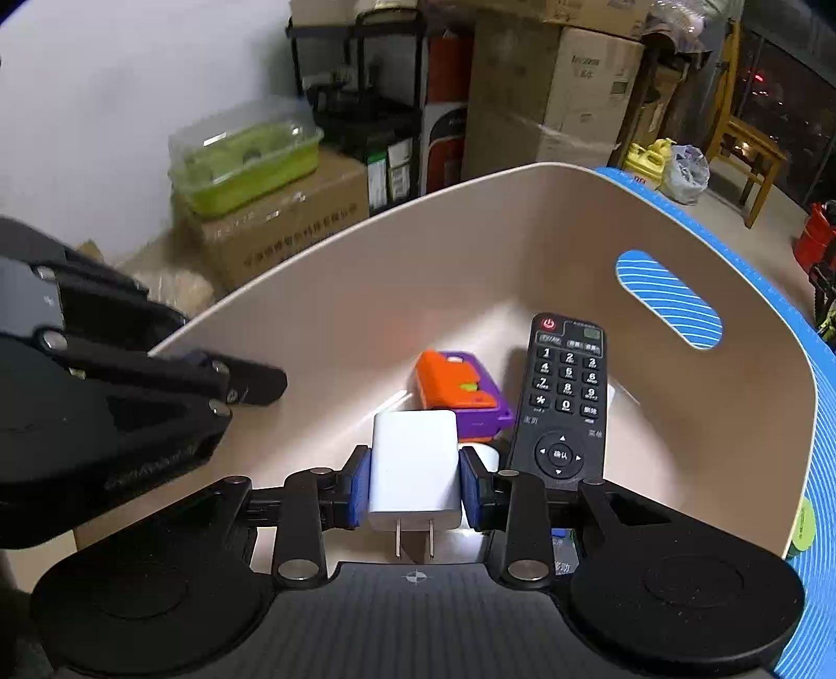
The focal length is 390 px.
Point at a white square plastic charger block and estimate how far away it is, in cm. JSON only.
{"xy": [413, 487], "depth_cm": 13.2}
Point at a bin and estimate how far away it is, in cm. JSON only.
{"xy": [709, 434], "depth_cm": 19.8}
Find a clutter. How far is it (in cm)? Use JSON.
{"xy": [245, 152], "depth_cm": 73.1}
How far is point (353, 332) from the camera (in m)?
0.19
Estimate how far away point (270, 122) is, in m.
0.72
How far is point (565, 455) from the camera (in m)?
0.18
